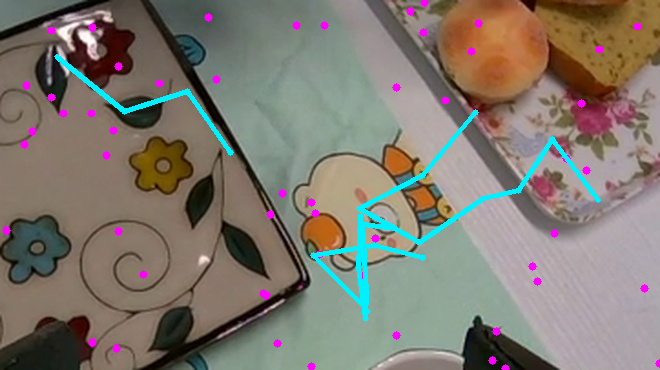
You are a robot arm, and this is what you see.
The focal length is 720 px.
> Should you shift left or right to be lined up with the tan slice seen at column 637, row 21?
Right.
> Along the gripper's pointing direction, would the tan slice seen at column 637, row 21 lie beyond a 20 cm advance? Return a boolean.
True
